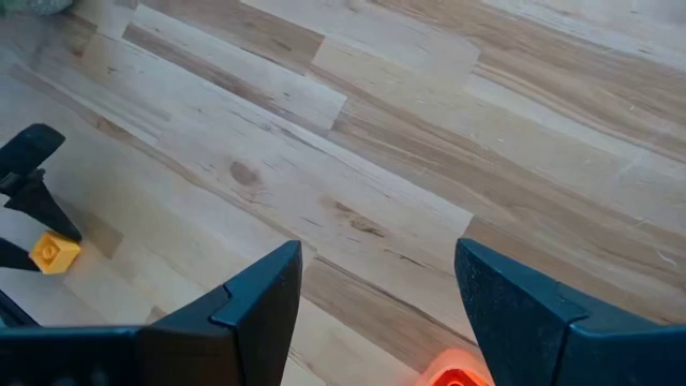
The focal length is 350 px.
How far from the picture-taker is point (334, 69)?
1.048 ft

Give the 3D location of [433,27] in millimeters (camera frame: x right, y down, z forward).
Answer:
(74, -146, 302)

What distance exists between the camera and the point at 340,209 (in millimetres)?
304

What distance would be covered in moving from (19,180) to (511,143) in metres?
0.42

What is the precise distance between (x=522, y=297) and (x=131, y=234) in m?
0.38

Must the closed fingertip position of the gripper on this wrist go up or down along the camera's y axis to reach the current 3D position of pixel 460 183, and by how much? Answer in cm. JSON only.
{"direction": "up", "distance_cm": 2.7}

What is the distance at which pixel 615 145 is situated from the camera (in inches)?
10.21

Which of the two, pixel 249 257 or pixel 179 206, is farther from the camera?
pixel 179 206

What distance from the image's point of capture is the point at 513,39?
0.935ft

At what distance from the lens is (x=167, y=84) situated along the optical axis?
36.3 cm

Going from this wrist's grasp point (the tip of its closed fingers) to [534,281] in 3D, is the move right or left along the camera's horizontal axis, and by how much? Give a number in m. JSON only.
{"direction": "right", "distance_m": 0.030}

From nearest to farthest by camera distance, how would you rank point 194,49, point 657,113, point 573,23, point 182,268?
point 657,113 → point 573,23 → point 182,268 → point 194,49

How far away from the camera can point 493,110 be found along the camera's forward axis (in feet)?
0.93

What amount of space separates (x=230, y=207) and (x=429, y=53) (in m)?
0.23

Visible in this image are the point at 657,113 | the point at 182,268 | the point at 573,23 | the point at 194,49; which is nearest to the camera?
the point at 657,113

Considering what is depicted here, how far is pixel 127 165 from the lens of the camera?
0.36 m

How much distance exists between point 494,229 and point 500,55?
0.14 meters

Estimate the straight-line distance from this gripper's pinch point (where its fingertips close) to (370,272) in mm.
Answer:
189

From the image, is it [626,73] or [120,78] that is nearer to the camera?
[626,73]

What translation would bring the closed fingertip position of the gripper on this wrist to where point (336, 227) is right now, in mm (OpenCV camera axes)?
(-22, 11, 194)

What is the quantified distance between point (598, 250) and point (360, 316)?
0.19m

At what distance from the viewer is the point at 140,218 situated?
352 mm

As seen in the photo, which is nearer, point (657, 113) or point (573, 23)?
point (657, 113)

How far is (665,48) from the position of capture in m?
0.26

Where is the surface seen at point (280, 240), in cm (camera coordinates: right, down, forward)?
(-6.2, 4.2, 31.4)

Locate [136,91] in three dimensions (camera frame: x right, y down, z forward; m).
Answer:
(-0.229, -0.111, 0.372)

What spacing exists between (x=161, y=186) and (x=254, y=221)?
0.11 m
